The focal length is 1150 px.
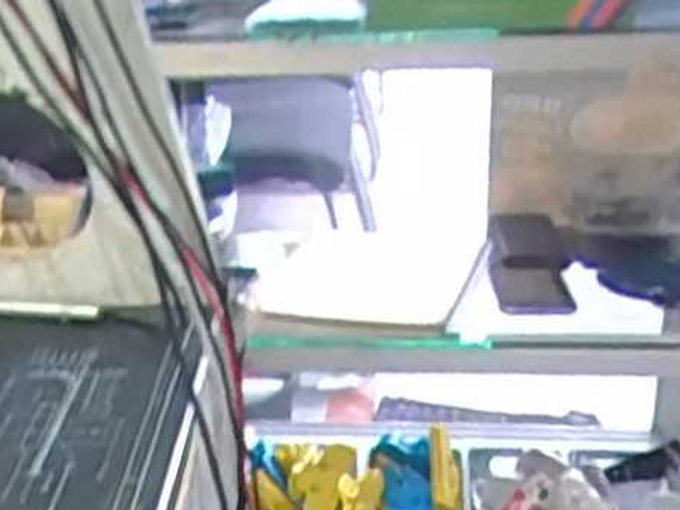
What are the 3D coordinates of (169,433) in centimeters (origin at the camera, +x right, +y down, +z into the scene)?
(-7.9, 8.3, 52.7)

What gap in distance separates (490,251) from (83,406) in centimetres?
78.3

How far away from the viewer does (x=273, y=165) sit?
225.3cm

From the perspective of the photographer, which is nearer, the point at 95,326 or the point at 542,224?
the point at 95,326

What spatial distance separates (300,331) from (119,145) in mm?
455

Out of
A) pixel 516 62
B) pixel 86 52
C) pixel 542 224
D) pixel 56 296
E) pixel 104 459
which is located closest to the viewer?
pixel 104 459

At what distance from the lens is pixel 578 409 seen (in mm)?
2056

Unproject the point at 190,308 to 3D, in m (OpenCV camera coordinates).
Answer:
(-0.080, 0.029, 0.612)

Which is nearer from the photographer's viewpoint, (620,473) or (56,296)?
(56,296)

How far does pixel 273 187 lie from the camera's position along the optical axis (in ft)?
7.417

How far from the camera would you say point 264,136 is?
7.222 ft

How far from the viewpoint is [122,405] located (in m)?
0.569

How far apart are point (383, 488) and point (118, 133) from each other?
2.177 ft

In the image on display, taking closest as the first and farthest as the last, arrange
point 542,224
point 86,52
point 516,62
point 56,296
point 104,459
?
point 104,459 → point 86,52 → point 56,296 → point 516,62 → point 542,224

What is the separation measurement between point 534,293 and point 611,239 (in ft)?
0.375

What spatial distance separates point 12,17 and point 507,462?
83.4 centimetres

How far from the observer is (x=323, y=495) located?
1.178 m

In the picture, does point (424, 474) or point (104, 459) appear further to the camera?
point (424, 474)

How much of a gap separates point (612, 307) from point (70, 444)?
675 mm

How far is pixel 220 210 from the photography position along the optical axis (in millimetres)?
1322

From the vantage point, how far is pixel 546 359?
39.37 inches

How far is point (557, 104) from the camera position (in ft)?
4.536

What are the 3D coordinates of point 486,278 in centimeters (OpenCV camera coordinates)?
(14.5, 2.3, 115.0)
